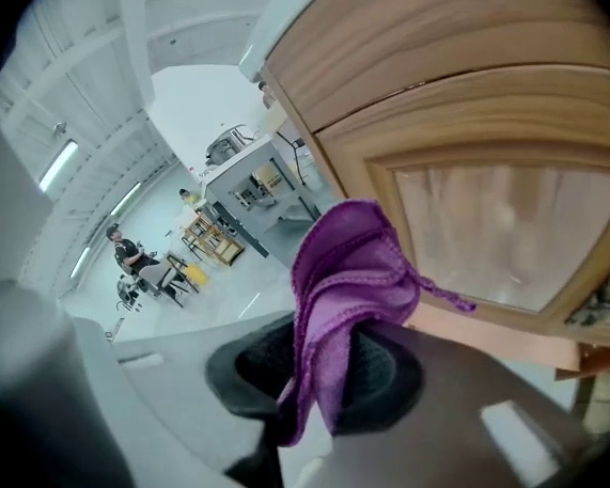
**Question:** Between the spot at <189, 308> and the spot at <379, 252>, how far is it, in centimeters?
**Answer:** ~261.1 centimeters

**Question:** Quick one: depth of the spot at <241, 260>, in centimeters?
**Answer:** 189.8 centimeters or so.

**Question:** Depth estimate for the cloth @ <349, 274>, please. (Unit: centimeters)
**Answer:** The depth is 9.3 centimeters.

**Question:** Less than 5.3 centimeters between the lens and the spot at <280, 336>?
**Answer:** no

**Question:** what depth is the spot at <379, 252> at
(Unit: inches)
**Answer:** 3.8 inches from the camera.

